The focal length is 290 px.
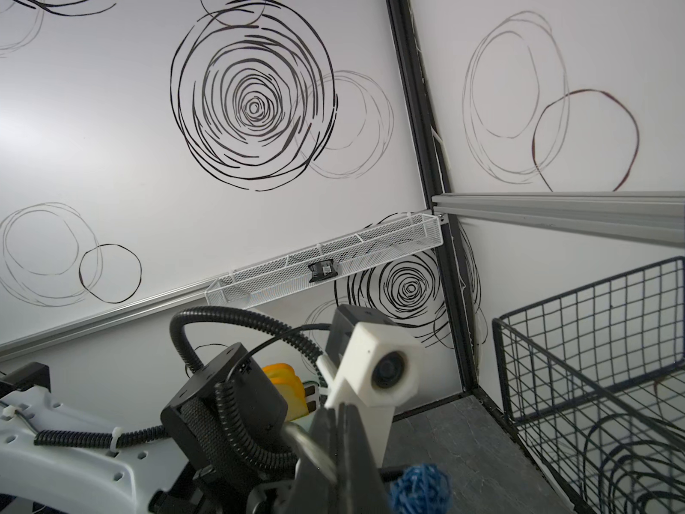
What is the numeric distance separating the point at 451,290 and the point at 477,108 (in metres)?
0.358

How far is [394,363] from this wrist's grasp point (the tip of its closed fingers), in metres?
0.050

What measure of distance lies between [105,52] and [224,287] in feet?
1.482

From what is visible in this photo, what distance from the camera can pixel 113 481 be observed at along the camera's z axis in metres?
0.210

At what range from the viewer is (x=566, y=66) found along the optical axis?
301 millimetres

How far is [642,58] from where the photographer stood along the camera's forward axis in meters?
0.239

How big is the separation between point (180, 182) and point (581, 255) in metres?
0.661

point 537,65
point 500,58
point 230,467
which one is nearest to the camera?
point 230,467

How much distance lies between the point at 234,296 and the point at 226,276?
0.158ft

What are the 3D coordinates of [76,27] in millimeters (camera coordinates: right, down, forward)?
(-475, -381, 496)

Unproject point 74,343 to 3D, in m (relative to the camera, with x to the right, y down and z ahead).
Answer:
(-0.571, 0.171, 0.594)

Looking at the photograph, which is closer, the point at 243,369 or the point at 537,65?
the point at 243,369

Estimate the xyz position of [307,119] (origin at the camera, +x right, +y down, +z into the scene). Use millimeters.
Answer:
(-72, -256, 573)

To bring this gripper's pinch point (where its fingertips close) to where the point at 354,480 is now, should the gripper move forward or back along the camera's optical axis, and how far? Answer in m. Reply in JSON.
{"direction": "back", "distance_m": 0.032}

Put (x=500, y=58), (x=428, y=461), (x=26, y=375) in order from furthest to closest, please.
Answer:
1. (x=428, y=461)
2. (x=500, y=58)
3. (x=26, y=375)

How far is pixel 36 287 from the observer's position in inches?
22.20

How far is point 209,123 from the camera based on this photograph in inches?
21.70

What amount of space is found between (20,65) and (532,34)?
0.811 m

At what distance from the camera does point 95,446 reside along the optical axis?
0.738 feet

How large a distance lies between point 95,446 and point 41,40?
65.9 cm

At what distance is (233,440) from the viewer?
0.559 feet

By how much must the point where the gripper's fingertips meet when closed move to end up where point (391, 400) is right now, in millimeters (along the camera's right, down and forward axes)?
(25, 13, 42)

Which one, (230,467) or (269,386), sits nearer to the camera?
(230,467)

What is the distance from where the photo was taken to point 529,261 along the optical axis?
17.72 inches

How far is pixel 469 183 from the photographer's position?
53.9cm

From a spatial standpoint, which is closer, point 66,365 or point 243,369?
point 243,369

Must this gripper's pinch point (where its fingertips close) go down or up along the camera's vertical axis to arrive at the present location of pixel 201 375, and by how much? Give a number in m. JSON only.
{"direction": "down", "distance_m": 0.030}
